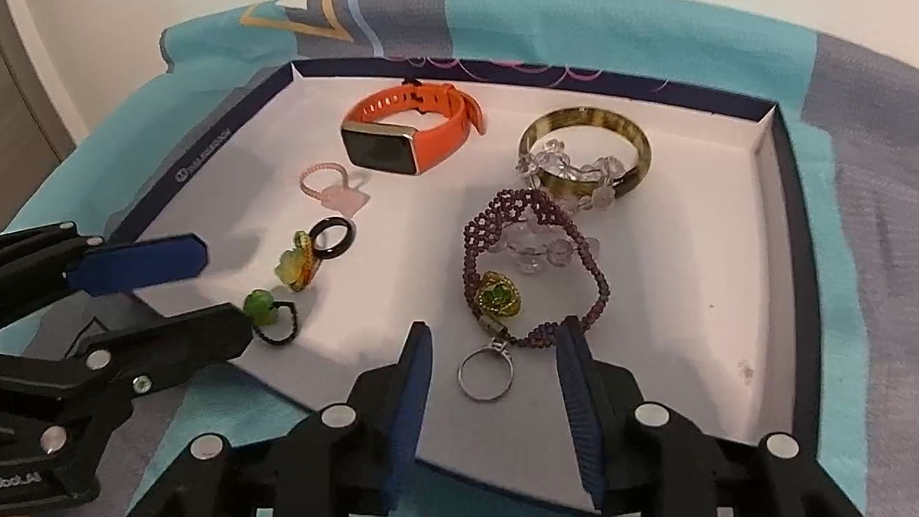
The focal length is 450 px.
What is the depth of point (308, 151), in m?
0.238
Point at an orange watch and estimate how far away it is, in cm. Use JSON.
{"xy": [410, 135], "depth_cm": 19.5}
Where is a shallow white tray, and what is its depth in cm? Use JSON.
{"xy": [772, 172], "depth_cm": 17.2}
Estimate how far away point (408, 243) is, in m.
0.184
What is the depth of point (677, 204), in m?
0.182
